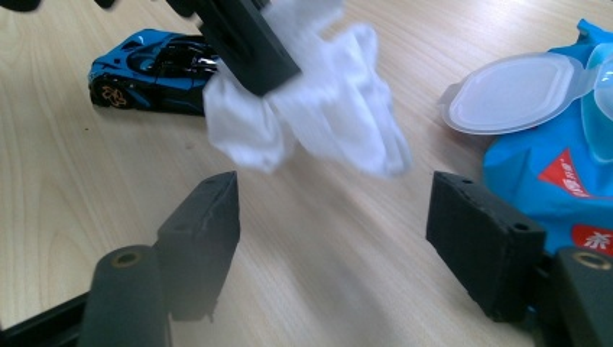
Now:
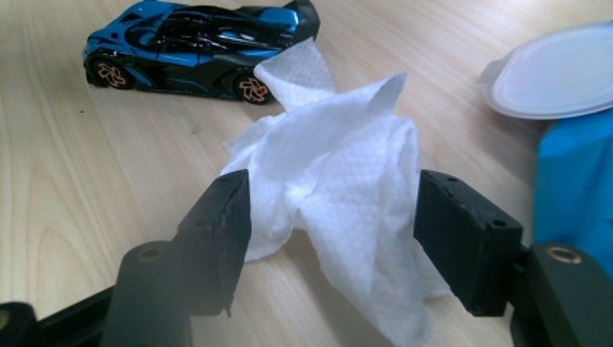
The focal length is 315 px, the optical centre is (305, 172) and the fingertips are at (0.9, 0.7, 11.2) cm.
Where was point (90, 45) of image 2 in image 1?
[95, 70]
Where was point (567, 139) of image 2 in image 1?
[506, 151]
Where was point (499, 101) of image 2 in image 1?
[454, 119]
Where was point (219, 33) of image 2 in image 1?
[211, 60]
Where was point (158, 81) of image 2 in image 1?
[156, 102]
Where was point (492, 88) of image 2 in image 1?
[449, 108]
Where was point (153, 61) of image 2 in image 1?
[153, 84]
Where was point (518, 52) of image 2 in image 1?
[472, 77]
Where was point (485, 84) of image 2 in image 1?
[443, 104]
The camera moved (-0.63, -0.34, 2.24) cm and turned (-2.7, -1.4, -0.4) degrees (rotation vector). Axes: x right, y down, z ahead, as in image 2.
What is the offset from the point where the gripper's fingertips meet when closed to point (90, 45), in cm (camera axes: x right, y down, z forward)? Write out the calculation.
Match in image 1: (95, 70)
Lens distortion: small
Without the rotation = (95, 70) rotated by (2.7, 1.4, 0.4) degrees = (103, 54)
Parallax in x = 103 - 90 = 13 px
Pixels from centre = 103 - 305 = -202 px
Depth = (focal length * move right - pixels from centre * move ahead) / parallax = (315 * (-0.63) - (-202) * 2.24) / 13 = (-198.45 - (-452.48)) / 13 = 254.03 / 13 = 19.5 cm
Right of the camera: about -13.5 cm
Down from the camera: about -8.0 cm
Offset = (right, down, depth) - fingertips = (-13.5, -8.0, 19.5) - (0.9, 0.7, 11.2) = (-14.4, -8.7, 8.3) cm
Between the fingers? no
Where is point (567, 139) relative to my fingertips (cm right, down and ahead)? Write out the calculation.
Match in image 1: (506, 151)
Lens distortion: small
Without the rotation = (506, 151) rotated by (2.7, 1.4, 0.4) degrees = (518, 137)
Parallax in x = 518 - 567 = -49 px
Pixels from centre = 518 - 305 = 213 px
Depth = (focal length * move right - pixels from centre * move ahead) / parallax = (315 * (-0.63) - 213 * 2.24) / (-49) = (-198.45 - 477.12) / (-49) = -675.57 / (-49) = 13.8 cm
Right of the camera = (x - centre x) * depth / focal length = (567 - 305) * 13.8 / 315 = 11.5 cm
Down from the camera = (y - centre y) * depth / focal length = (139 - 172) * 13.8 / 315 = -1.4 cm
Offset = (right, down, depth) - fingertips = (11.5, -1.4, 13.8) - (0.9, 0.7, 11.2) = (10.6, -2.1, 2.6) cm
Between the fingers? no
